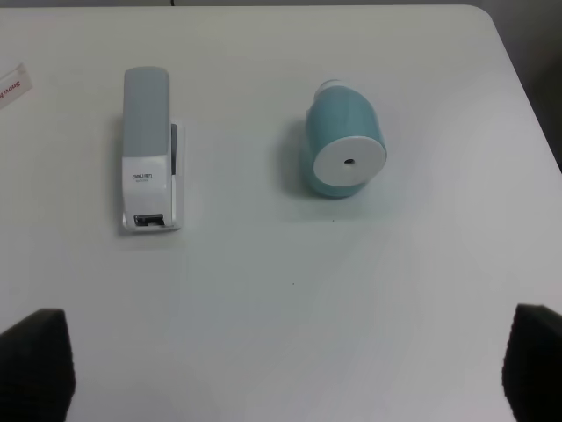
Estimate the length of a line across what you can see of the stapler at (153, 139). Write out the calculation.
Real span: about 13.9 cm
Edges: (152, 231), (154, 67)
Span in the image = sqrt((154 - 152)^2 + (231 - 67)^2) = 164 px
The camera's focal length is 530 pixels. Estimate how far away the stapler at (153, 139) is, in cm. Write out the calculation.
Distance = focal length * real span / span in the image = 530 * 13.9 / 164 = 44.9 cm
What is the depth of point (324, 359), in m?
0.388
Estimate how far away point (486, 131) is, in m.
0.527
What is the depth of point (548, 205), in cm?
47.3
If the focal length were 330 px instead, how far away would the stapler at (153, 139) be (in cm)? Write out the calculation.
Distance = focal length * real span / span in the image = 330 * 13.9 / 164 = 28.0 cm
